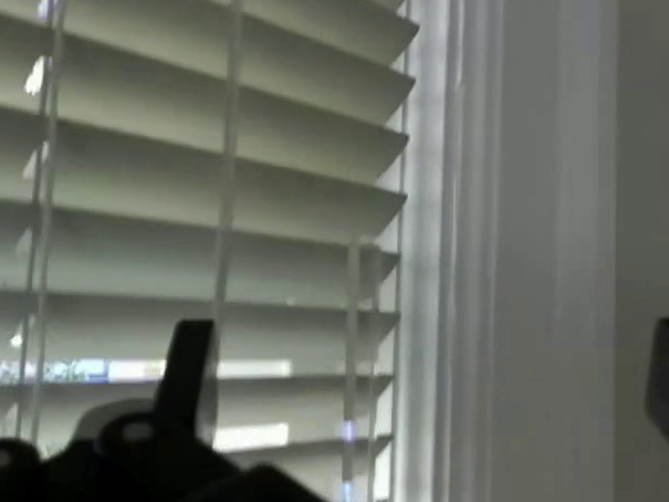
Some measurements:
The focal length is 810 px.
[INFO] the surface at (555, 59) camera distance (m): 0.32
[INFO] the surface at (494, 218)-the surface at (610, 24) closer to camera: surface at (494, 218)
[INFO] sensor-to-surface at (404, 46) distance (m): 0.29
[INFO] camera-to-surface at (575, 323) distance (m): 0.32
